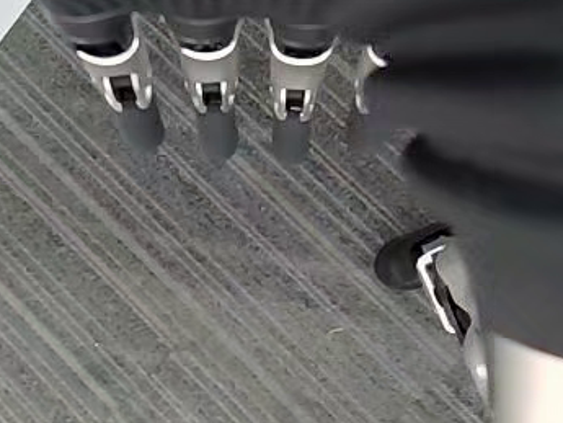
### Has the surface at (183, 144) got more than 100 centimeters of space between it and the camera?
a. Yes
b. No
b

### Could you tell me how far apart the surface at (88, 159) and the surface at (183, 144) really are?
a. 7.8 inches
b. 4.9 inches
b

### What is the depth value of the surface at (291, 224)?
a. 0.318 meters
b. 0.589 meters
b

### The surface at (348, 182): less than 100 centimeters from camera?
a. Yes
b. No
a

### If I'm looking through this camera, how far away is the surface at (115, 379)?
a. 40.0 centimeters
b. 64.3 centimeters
b

